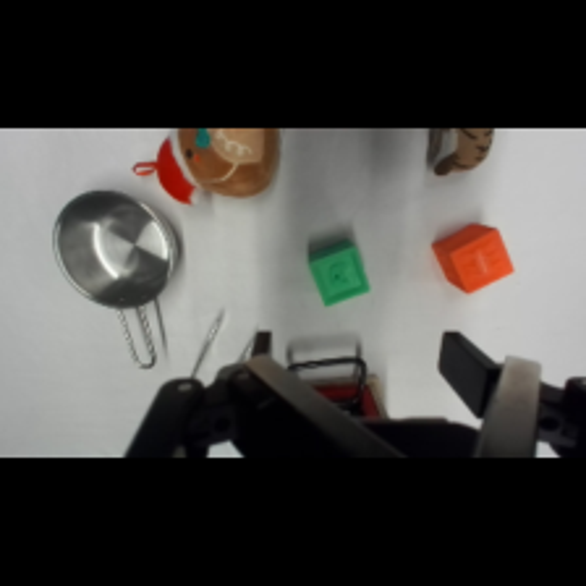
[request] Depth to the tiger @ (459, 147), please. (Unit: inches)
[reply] Around 12.1in.
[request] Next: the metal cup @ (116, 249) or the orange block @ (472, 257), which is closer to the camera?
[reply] I'd say the orange block.
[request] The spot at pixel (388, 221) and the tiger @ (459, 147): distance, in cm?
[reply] Roughly 10.4cm.
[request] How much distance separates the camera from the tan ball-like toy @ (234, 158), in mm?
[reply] Around 292mm.
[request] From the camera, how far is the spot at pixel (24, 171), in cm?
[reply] The camera is 37.1cm from the spot at pixel (24, 171).
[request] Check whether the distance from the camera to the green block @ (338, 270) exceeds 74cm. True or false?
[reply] False.
